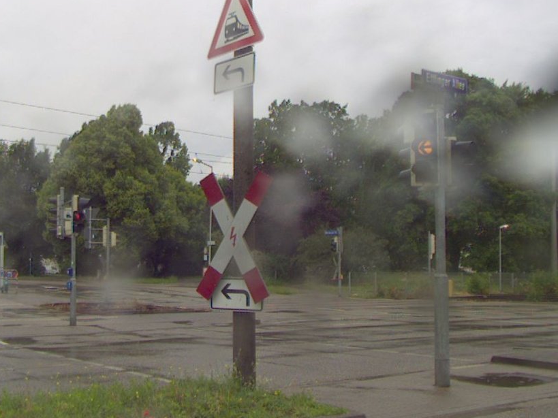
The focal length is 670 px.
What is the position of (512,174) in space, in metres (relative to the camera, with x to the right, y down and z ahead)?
(20.44, -2.87, 66.82)

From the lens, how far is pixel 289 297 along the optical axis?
6.67 metres

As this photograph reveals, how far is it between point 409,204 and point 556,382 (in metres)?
48.7

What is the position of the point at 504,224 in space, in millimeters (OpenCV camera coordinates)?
(16051, 1235, 53901)

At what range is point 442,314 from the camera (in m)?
8.63

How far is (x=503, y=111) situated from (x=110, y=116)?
33.1 meters

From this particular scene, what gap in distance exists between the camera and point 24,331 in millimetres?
14476

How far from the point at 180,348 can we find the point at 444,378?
143 inches

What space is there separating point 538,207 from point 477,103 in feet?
29.3

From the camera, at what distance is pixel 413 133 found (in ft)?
28.5

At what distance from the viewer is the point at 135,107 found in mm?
63510

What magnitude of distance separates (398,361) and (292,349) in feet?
13.2

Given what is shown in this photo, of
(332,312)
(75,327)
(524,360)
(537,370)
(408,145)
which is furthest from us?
(75,327)

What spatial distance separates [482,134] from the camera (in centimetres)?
5794

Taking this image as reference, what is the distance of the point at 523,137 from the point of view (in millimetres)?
58953

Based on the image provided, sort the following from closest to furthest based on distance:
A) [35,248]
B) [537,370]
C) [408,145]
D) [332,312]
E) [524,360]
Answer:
[332,312] < [408,145] < [537,370] < [524,360] < [35,248]

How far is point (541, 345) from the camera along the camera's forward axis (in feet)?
37.0

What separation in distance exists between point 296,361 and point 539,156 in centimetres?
5852

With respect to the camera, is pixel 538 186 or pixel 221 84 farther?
pixel 538 186

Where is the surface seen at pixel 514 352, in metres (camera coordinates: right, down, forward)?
(3.36, 2.05, 10.73)

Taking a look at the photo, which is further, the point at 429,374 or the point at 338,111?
the point at 338,111

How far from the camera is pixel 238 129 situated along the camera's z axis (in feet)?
264

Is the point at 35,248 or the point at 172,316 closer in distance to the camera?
the point at 172,316
